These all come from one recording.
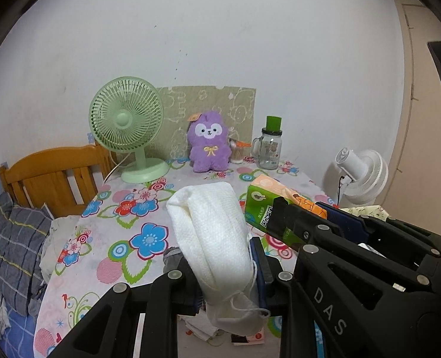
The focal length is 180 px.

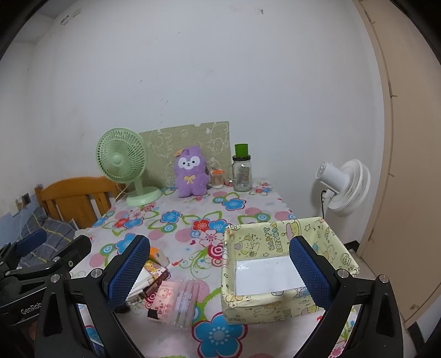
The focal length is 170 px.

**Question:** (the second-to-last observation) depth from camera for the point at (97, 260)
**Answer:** About 27.0 cm

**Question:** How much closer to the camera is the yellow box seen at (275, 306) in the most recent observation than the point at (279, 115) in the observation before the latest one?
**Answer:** 54.1 cm

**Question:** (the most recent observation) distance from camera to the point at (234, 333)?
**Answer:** About 19.2 cm

